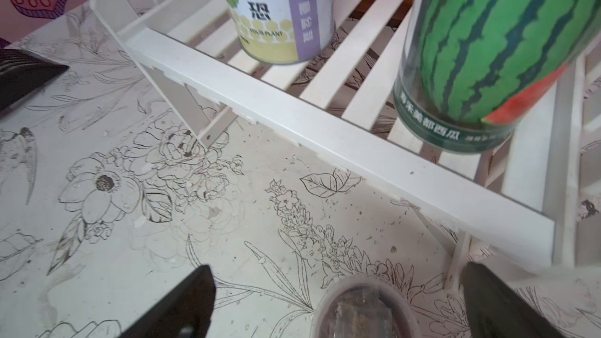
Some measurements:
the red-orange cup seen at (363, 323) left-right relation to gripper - Right.
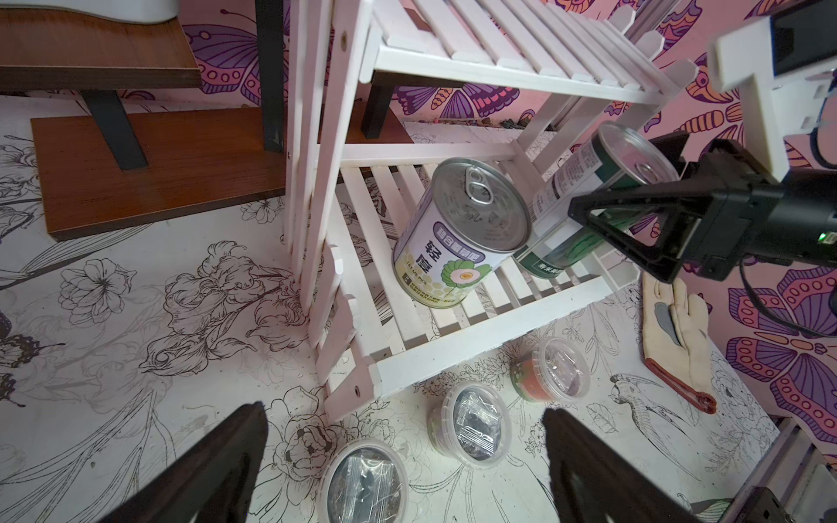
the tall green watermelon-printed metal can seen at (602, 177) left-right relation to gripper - Right.
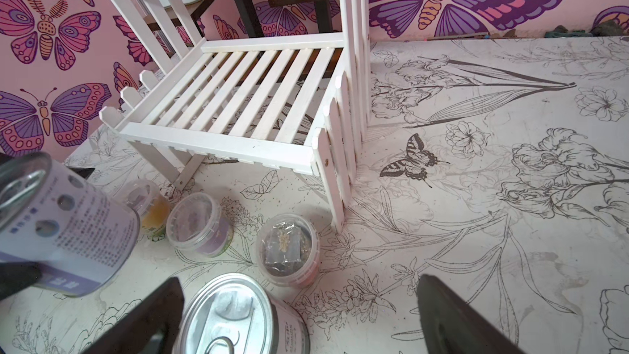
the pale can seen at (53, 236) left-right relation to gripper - Left.
